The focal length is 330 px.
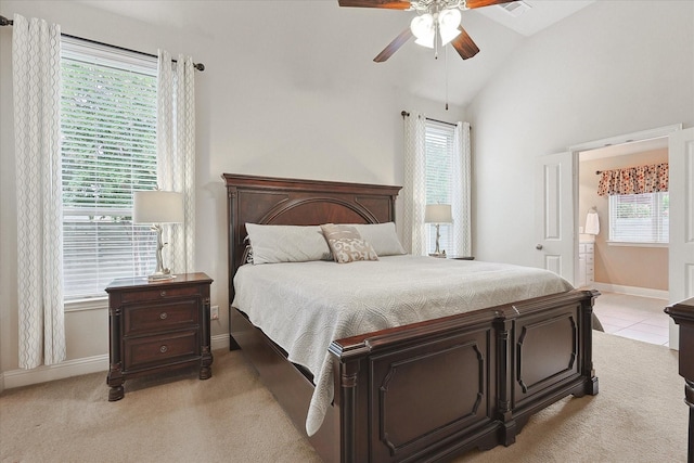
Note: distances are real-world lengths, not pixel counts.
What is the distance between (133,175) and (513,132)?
448 centimetres

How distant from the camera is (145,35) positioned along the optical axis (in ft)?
9.43

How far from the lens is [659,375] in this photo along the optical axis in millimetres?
2547

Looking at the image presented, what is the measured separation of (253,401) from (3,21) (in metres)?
3.14

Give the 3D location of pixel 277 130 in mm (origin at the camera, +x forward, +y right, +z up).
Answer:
(3514, -734, 1059)

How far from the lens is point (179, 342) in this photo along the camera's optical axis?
96.6 inches

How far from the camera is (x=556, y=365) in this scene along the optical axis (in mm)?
2061

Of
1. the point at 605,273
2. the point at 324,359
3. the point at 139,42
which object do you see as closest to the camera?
the point at 324,359

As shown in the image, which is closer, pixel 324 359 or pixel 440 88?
pixel 324 359

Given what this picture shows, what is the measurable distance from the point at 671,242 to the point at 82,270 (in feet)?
17.2

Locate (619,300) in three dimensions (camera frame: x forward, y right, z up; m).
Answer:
(5.26, 4.28, -1.09)

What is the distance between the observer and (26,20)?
2.39 m

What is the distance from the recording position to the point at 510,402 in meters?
1.78

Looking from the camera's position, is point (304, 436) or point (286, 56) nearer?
point (304, 436)

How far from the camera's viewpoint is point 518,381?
6.02ft

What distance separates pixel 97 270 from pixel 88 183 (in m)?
0.71

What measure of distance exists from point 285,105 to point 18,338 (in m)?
2.96

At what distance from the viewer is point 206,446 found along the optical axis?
1.76m

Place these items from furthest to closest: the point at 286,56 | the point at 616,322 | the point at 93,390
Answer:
the point at 616,322, the point at 286,56, the point at 93,390

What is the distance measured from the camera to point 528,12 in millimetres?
3848

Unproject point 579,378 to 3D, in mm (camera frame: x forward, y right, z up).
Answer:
(2189, 1521, -965)

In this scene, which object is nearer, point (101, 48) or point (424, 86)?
point (101, 48)

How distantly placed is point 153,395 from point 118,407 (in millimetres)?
202
